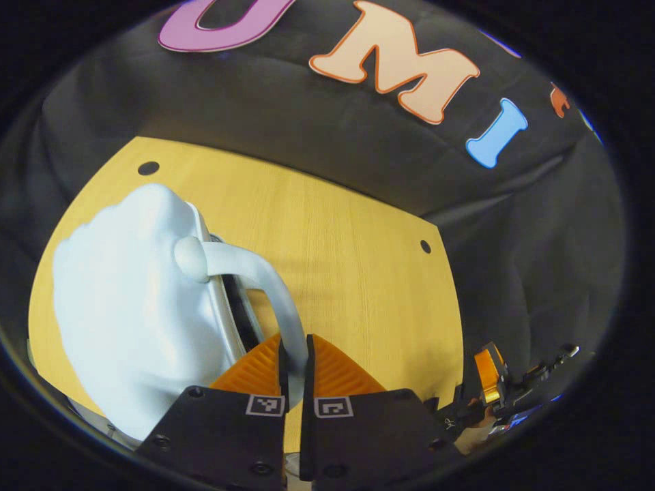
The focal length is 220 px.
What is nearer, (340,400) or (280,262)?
(340,400)

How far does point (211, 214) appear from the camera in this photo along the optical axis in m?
0.414

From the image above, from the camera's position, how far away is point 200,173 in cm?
44.5

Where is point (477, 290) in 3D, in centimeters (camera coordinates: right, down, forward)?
(67.5, 21.9, 78.3)

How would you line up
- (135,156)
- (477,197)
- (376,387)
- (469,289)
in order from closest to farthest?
(376,387)
(135,156)
(477,197)
(469,289)

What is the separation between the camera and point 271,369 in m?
0.094

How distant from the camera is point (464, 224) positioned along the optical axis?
641mm

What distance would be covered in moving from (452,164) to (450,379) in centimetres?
76.0

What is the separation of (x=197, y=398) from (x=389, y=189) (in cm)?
69.0

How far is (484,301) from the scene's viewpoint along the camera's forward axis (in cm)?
80.5

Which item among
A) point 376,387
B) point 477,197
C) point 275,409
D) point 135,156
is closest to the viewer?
point 275,409

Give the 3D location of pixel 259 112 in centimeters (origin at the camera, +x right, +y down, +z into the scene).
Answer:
(-14.0, -33.9, 38.6)

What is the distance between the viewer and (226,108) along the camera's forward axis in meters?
0.357

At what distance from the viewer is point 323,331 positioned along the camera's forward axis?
0.421 meters

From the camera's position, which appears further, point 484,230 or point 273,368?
point 484,230

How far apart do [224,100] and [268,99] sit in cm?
10.0

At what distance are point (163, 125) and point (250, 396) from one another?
64.5 centimetres

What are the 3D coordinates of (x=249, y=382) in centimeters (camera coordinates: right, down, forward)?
(-3.5, 7.5, 7.9)

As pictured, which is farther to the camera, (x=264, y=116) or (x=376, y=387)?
(x=264, y=116)

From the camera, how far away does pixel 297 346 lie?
11.7cm

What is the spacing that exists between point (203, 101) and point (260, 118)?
0.478ft

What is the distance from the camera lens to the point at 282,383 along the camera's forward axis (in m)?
0.084

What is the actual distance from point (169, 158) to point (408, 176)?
2.202 ft
